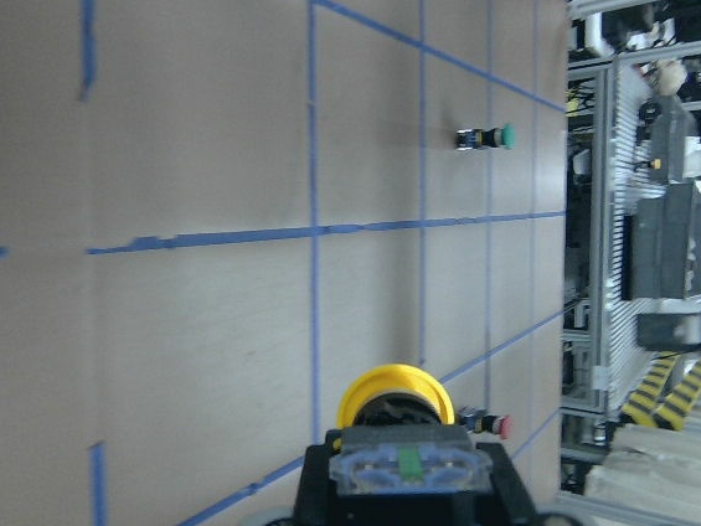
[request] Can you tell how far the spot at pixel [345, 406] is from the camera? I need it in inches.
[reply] 7.2
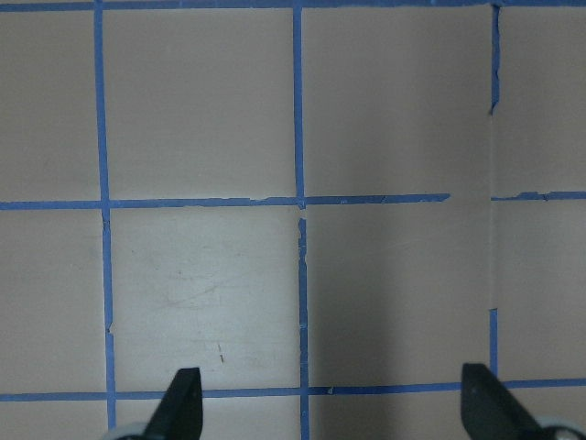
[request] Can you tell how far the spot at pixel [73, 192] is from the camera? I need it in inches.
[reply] 20.2
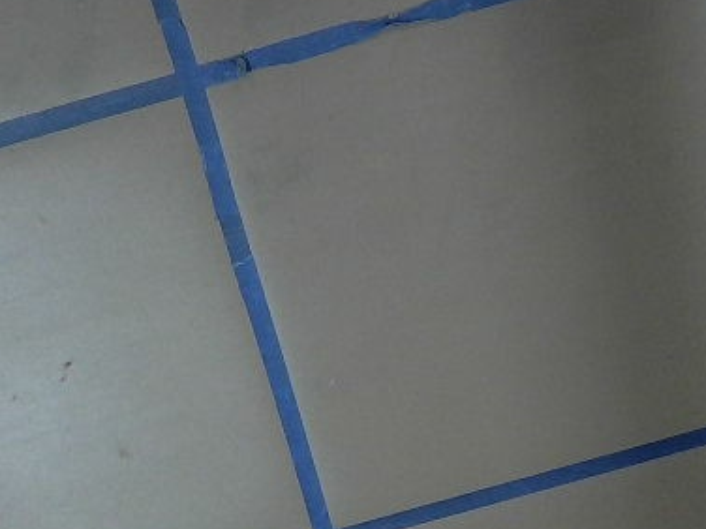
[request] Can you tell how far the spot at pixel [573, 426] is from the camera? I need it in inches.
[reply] 17.6
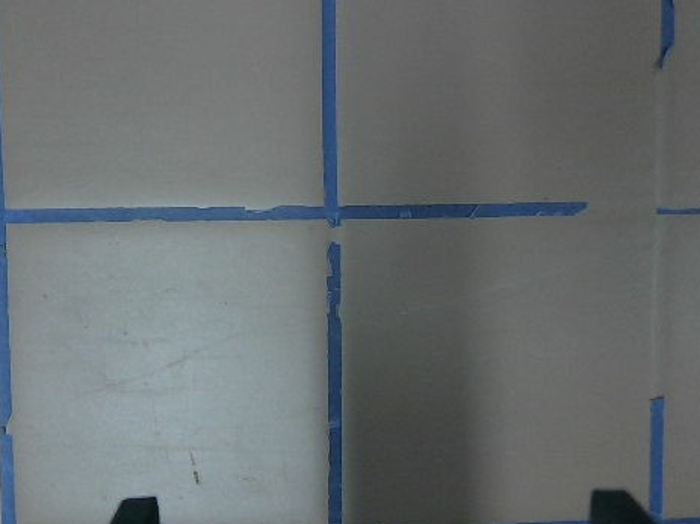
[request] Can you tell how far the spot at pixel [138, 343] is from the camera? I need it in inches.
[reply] 19.9
